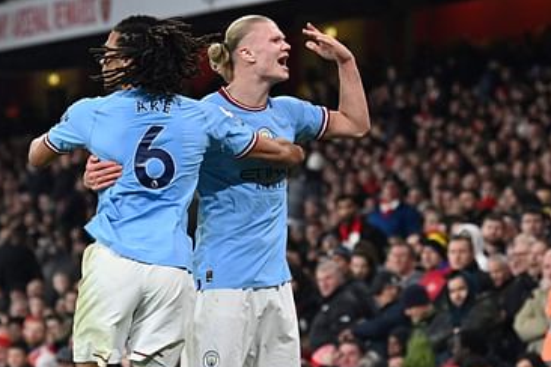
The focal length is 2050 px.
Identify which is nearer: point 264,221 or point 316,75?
point 264,221

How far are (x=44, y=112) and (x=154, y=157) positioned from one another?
2835cm

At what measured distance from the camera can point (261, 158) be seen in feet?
26.5

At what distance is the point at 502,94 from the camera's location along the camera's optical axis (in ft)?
70.1

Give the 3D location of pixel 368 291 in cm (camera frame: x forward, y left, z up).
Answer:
(1477, -67, -78)

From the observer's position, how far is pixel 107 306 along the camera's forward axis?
7.79 metres

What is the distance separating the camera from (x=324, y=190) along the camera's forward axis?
21366 millimetres

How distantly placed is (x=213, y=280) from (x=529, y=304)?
4.89 meters

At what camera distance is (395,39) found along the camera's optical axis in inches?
1228

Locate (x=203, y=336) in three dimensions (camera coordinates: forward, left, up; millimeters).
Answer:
(8284, 289, -618)

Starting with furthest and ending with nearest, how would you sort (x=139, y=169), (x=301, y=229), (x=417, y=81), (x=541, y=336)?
(x=417, y=81), (x=301, y=229), (x=541, y=336), (x=139, y=169)

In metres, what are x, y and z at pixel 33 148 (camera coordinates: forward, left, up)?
(7.90, 0.93, 0.14)

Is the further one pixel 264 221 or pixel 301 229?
pixel 301 229

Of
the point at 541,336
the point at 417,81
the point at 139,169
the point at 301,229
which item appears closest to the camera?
the point at 139,169

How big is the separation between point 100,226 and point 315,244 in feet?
35.1

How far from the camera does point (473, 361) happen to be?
1271cm

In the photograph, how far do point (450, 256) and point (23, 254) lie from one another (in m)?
8.78

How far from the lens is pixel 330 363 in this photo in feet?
45.9

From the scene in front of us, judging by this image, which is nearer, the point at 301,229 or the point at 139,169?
the point at 139,169

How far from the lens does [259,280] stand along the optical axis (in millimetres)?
8337

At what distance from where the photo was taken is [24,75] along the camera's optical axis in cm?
3954

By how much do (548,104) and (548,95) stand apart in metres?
0.20

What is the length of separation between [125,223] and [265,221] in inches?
30.1
